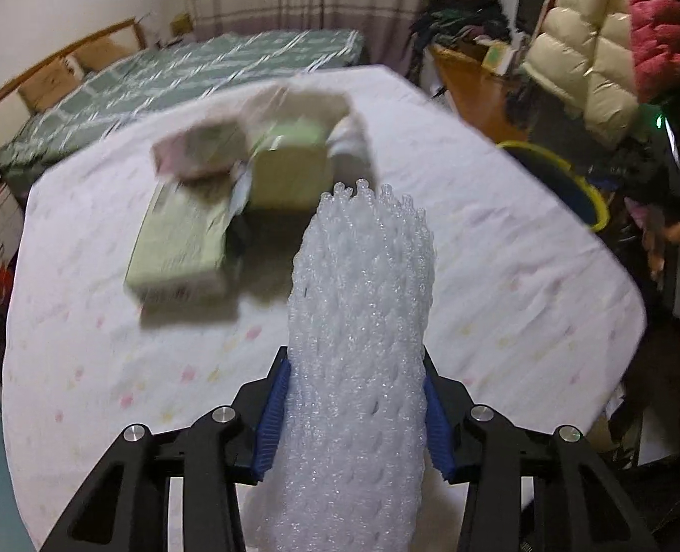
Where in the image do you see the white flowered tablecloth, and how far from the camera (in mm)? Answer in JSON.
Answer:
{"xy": [501, 277], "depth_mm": 216}

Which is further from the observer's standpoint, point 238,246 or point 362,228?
point 238,246

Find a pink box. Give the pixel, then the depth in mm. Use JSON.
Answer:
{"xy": [194, 154], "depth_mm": 203}

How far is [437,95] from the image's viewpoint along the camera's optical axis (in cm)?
133.5

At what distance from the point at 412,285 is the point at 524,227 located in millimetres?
220

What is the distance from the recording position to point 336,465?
0.227ft

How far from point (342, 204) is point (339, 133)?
0.566ft

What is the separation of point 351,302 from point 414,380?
3.1cm

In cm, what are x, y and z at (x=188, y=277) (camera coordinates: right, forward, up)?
(-9.6, 17.9, 0.0)

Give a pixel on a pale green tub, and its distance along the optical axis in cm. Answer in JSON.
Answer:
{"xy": [290, 177], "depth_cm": 17.8}

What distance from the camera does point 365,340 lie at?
88 mm

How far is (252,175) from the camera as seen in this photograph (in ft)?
0.58

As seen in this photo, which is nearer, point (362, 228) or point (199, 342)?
point (362, 228)

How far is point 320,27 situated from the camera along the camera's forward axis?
2210 mm

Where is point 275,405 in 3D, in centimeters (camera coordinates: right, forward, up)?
(-1.9, 8.3, -3.8)

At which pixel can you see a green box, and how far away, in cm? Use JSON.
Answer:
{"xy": [179, 247], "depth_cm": 18.5}

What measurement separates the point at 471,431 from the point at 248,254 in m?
0.19

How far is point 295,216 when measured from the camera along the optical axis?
0.19m

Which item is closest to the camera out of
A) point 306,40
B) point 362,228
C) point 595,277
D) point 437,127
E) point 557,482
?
point 557,482

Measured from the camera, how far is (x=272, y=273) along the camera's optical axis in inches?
8.38

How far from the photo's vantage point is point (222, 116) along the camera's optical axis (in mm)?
199

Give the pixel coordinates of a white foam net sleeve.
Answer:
[363,352]
